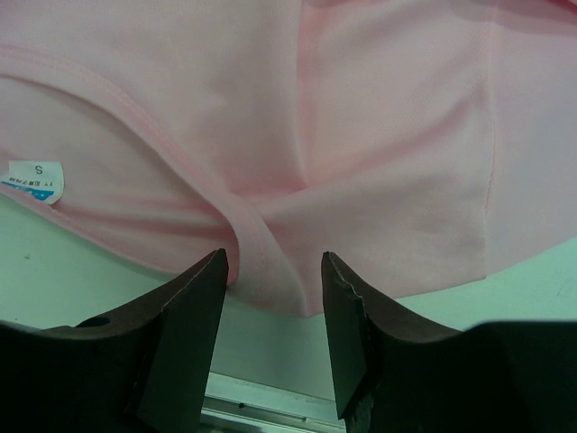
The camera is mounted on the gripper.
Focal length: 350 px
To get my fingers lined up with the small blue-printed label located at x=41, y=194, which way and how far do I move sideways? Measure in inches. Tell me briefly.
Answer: Estimate: 4.4 in left.
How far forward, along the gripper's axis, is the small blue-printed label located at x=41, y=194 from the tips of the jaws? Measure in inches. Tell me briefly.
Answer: Approximately 1.3 in.
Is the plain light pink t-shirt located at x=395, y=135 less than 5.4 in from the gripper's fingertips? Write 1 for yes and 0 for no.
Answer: 1
